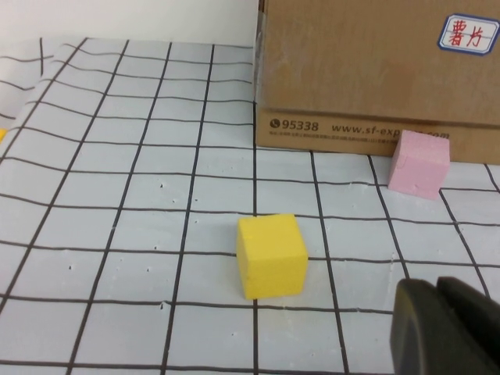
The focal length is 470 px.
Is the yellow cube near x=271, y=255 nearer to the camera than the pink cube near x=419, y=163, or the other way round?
The yellow cube is closest.
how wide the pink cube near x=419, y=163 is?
4.2 centimeters
